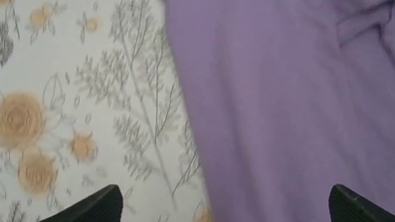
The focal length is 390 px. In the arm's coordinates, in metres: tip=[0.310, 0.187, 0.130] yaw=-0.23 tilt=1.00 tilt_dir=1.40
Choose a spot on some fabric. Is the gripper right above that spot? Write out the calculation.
Fabric: at (372, 19)
Going straight down, the gripper lands at: (242, 193)
Gap right in the image ≈ 0.089 m
Gap up in the image ≈ 0.116 m
Image right, in the arm's axes = (cos(yaw), sin(yaw)) = (cos(-0.23), sin(-0.23)) = (0.974, -0.228)
Image up, in the arm's axes = (-sin(yaw), cos(yaw)) = (0.228, 0.974)
Move = gap right * image right + gap up * image up = 0.089 * (0.974, -0.228) + 0.116 * (0.228, 0.974) = (0.113, 0.093) m
New position = tip + move = (0.310, 0.187) + (0.113, 0.093) = (0.423, 0.280) m
Length of the move = sqrt(0.113^2 + 0.093^2) = 0.146 m
Lined up (within 0.02 m)? 0.146 >= 0.02, so no
